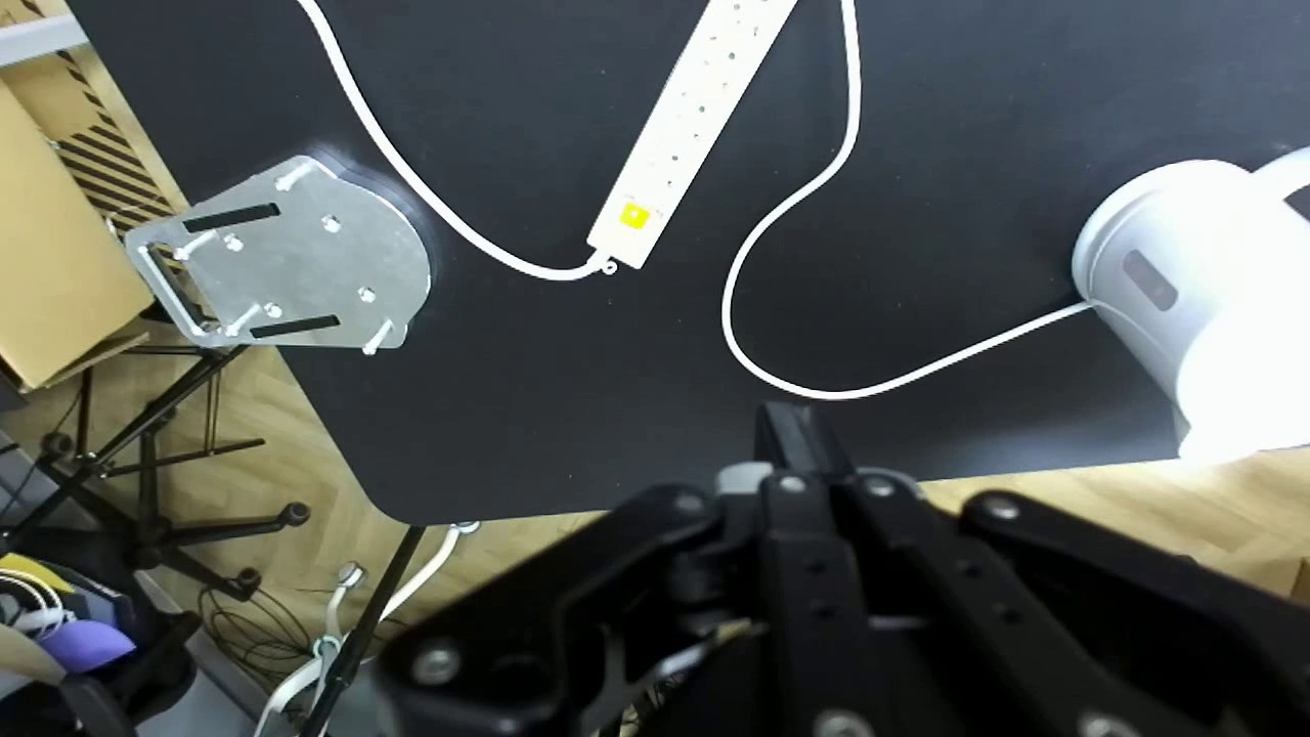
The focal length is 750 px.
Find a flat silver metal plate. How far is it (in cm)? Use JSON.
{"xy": [298, 262], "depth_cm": 68.8}
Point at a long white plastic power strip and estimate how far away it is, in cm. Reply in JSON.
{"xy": [692, 124], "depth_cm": 56.2}
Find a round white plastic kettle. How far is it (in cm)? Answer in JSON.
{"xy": [1214, 277], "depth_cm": 45.8}
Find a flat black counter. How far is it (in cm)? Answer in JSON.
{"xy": [533, 410], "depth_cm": 77.5}
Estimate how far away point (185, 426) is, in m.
1.978
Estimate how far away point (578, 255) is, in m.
0.664
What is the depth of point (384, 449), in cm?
83.4
